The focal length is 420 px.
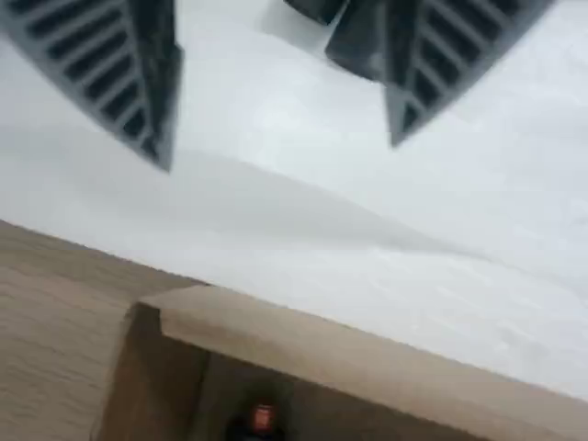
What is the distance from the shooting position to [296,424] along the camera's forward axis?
0.226 metres

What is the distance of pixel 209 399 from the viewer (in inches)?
9.22
